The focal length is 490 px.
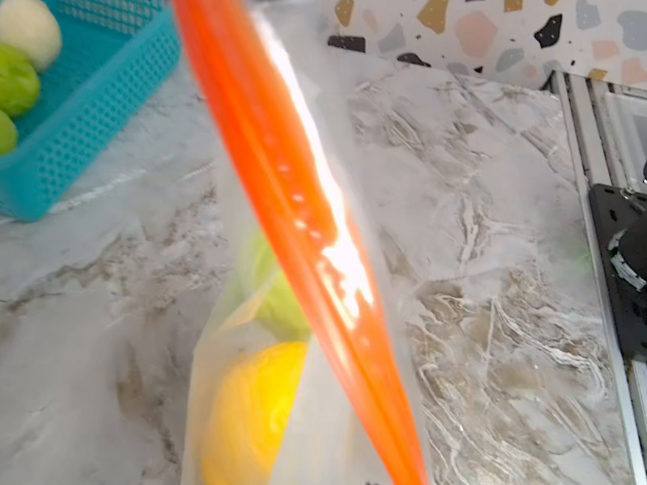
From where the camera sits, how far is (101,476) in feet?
1.089

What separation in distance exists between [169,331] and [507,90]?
52.5 cm

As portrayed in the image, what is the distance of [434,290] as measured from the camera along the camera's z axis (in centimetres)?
46.7

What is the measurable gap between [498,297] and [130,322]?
0.329 meters

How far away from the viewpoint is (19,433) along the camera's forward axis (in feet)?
1.109

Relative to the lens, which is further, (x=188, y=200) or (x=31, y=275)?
(x=188, y=200)

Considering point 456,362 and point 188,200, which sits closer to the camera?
point 456,362

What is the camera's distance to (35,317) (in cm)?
38.8

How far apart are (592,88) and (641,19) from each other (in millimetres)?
90

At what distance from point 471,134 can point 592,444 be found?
34.0cm

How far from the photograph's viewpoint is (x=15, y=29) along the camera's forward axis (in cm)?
50.5

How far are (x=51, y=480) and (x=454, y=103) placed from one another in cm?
56.6

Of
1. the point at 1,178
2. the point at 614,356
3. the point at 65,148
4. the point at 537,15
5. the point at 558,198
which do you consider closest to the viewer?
the point at 1,178

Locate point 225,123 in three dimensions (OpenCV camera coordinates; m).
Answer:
(-0.016, -0.018, 0.079)

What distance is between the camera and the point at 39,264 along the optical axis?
0.417m

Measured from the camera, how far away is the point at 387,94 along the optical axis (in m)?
0.635

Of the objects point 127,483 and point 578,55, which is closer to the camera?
point 127,483

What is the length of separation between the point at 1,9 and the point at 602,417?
26.97 inches

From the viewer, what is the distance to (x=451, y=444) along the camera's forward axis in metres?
0.386

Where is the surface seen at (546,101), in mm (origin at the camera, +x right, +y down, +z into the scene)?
(289, -174, 673)

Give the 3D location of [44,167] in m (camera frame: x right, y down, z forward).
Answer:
(-0.238, -0.059, 0.401)

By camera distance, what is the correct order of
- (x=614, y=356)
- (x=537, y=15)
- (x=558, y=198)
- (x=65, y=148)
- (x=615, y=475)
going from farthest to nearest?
(x=537, y=15) → (x=558, y=198) → (x=614, y=356) → (x=65, y=148) → (x=615, y=475)

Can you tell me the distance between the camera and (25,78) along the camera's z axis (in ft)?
1.598
